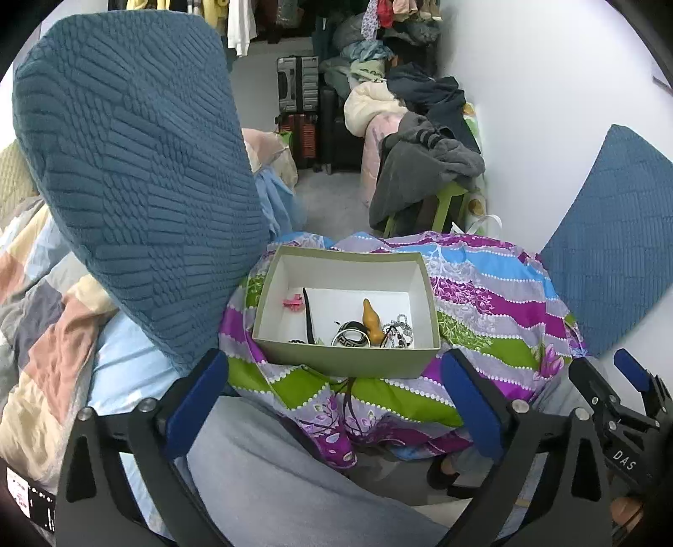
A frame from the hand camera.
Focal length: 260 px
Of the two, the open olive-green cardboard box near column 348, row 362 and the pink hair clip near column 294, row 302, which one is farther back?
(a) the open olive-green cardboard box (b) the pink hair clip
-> b
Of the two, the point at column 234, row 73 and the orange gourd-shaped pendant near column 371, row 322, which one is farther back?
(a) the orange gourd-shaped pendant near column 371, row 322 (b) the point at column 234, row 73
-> b
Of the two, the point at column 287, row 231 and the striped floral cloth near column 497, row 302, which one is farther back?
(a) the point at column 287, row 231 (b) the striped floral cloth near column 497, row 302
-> a
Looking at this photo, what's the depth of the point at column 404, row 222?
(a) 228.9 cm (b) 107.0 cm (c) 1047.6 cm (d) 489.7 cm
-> b
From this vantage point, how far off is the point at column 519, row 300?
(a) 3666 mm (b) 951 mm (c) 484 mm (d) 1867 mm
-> c
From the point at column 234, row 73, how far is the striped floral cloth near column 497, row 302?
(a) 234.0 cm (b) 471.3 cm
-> a
